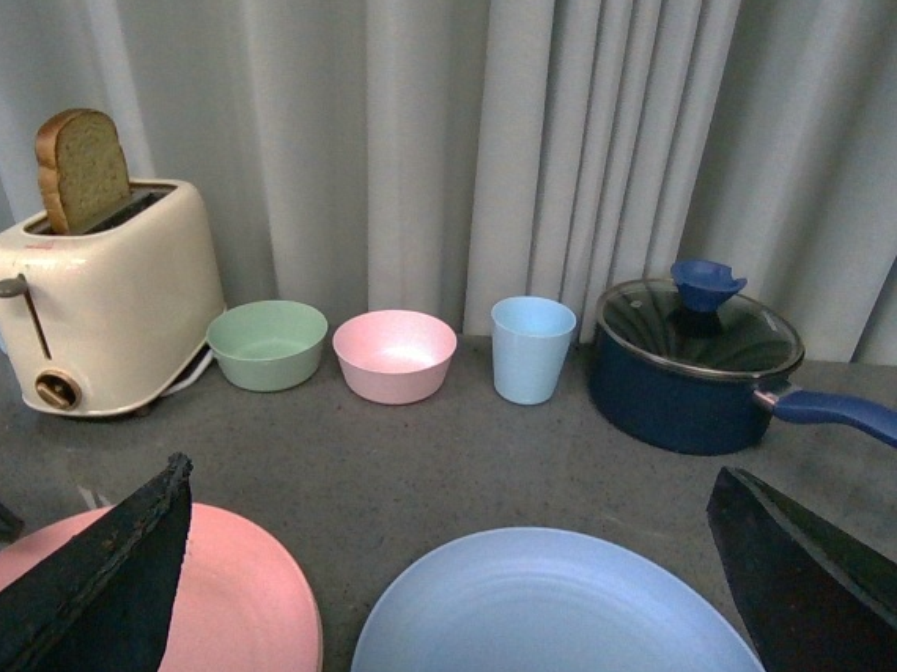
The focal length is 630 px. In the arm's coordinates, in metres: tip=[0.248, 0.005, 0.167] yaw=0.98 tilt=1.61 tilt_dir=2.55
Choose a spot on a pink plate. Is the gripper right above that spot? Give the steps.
Pink plate: pixel (228, 612)
Where the gripper would land: below the image
Error right in the image ≈ -0.115 m
Error up in the image ≈ 0.178 m
Image right, in the arm's axes = (cos(yaw), sin(yaw)) = (cos(0.98), sin(0.98)) = (0.557, 0.830)
Image up, in the arm's axes = (-sin(yaw), cos(yaw)) = (-0.830, 0.557)
Move = error right * image right + error up * image up = -0.115 * (0.557, 0.830) + 0.178 * (-0.830, 0.557) = (-0.212, 0.004) m
Target = tip + move = (0.248, 0.005) + (-0.212, 0.004) = (0.036, 0.009) m
Distance to move = sqrt((-0.212)^2 + 0.004^2) = 0.212 m
Lined up (within 0.02 m)? 0.212 >= 0.02, so no
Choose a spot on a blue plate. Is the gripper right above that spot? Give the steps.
Blue plate: pixel (567, 628)
Where the gripper would land: below the image
Error right in the image ≈ 0.090 m
Error up in the image ≈ 0.177 m
Image right, in the arm's axes = (cos(yaw), sin(yaw)) = (cos(0.98), sin(0.98)) = (0.557, 0.830)
Image up, in the arm's axes = (-sin(yaw), cos(yaw)) = (-0.830, 0.557)
Move = error right * image right + error up * image up = 0.090 * (0.557, 0.830) + 0.177 * (-0.830, 0.557) = (-0.097, 0.173) m
Target = tip + move = (0.248, 0.005) + (-0.097, 0.173) = (0.151, 0.178) m
Distance to move = sqrt((-0.097)^2 + 0.173^2) = 0.198 m
Lined up (within 0.02 m)? 0.198 >= 0.02, so no
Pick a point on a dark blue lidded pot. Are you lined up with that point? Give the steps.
Dark blue lidded pot: pixel (696, 361)
Where the gripper would land: below the image
Error right in the image ≈ 0.221 m
Error up in the image ≈ 0.346 m
Image right, in the arm's axes = (cos(yaw), sin(yaw)) = (cos(0.98), sin(0.98)) = (0.557, 0.830)
Image up, in the arm's axes = (-sin(yaw), cos(yaw)) = (-0.830, 0.557)
Move = error right * image right + error up * image up = 0.221 * (0.557, 0.830) + 0.346 * (-0.830, 0.557) = (-0.164, 0.376) m
Target = tip + move = (0.248, 0.005) + (-0.164, 0.376) = (0.084, 0.381) m
Distance to move = sqrt((-0.164)^2 + 0.376^2) = 0.410 m
Lined up (within 0.02 m)? 0.410 >= 0.02, so no
